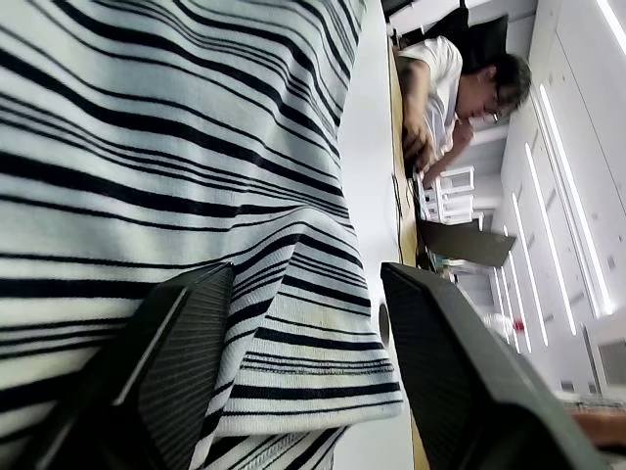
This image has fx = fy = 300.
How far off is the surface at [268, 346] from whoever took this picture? 10.1 centimetres, roughly.
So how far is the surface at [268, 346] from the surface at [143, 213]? 5.6 centimetres or so.
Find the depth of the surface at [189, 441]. Close to 6.9 centimetres.
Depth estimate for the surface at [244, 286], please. About 10.3 centimetres from the camera.
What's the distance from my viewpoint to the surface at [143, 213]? Estimated at 8.3 centimetres.
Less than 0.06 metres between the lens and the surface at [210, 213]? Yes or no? no
